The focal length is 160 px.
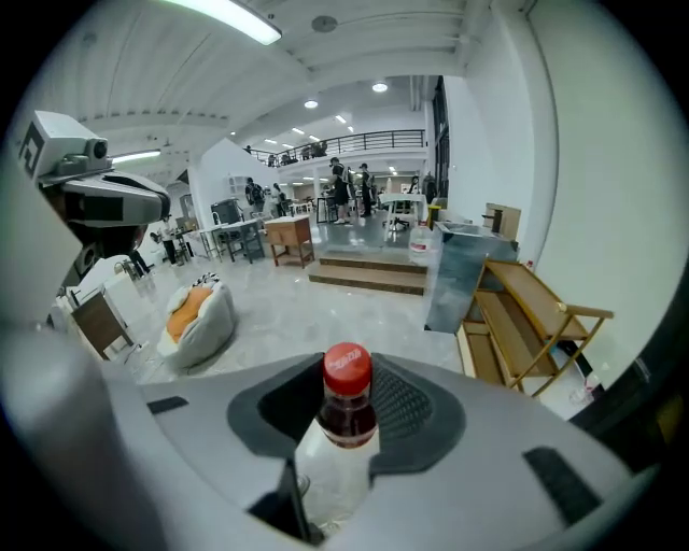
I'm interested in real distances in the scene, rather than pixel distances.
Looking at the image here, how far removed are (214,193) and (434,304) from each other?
6188mm

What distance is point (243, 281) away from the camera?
7.910ft

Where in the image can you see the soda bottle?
[342,431]

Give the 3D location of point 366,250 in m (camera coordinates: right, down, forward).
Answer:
(0.324, -0.412, 2.598)

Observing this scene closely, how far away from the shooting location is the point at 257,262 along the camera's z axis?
326.9 cm

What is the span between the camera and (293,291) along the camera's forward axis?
2057mm

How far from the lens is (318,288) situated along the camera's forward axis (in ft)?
6.761

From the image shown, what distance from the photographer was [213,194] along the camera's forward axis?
3918 millimetres

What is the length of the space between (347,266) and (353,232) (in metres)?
1.506

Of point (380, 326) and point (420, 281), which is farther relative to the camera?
point (420, 281)

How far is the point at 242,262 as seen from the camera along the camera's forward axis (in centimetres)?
334.4

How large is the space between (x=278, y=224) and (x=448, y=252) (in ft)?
8.006

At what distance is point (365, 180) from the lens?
5141 mm

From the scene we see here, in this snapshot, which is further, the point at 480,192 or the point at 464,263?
the point at 480,192

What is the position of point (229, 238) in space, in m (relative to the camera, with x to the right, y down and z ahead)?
(-2.883, -0.925, 3.486)

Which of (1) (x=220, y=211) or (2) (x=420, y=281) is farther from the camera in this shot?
(1) (x=220, y=211)

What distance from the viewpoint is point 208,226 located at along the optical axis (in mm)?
3939

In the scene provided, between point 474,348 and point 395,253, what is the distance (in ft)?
5.670
